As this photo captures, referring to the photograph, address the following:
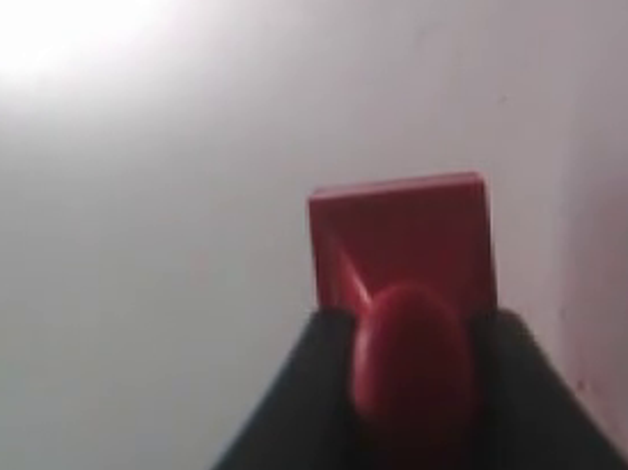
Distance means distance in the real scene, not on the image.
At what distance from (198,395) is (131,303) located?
28 millimetres

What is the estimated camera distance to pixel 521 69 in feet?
0.52

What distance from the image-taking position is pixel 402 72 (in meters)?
0.18

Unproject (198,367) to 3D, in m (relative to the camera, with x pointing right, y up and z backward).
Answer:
(-0.022, -0.025, -0.223)

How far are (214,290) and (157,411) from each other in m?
0.03

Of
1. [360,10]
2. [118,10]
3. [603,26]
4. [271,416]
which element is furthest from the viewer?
[118,10]

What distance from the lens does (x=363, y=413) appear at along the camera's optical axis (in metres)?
0.10

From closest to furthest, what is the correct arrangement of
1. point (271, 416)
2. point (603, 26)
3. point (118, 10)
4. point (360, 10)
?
point (271, 416), point (603, 26), point (360, 10), point (118, 10)

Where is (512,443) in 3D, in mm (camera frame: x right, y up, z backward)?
(15, -16, -88)

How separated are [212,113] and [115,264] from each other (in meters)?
0.05

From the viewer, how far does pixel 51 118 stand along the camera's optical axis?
0.863 ft

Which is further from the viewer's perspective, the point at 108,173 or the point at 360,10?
the point at 108,173

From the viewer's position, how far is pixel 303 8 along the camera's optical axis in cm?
19.5

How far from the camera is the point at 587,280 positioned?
6.04 inches

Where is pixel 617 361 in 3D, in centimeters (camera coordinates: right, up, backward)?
(4.0, -1.7, -15.0)

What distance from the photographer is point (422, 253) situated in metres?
0.11

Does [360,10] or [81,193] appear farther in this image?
[81,193]

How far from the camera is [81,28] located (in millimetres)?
252

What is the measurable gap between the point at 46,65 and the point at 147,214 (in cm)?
5.3

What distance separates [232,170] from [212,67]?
21 millimetres

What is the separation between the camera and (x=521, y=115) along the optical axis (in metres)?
0.16

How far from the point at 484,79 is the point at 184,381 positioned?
9.5 cm
